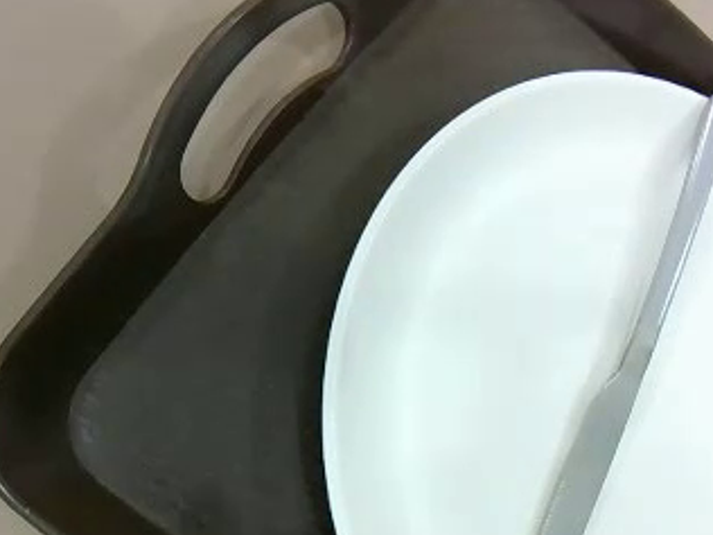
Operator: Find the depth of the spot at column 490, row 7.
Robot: 30.9 cm
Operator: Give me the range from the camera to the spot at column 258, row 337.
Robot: 25.2 cm
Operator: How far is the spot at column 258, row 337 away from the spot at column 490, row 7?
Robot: 16.0 cm
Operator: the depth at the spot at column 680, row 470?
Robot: 27.1 cm
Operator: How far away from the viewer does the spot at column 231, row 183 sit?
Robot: 26.2 cm
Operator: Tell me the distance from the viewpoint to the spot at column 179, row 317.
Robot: 24.7 cm
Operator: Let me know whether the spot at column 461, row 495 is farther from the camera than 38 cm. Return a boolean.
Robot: false
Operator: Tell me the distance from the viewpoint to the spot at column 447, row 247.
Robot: 26.3 cm
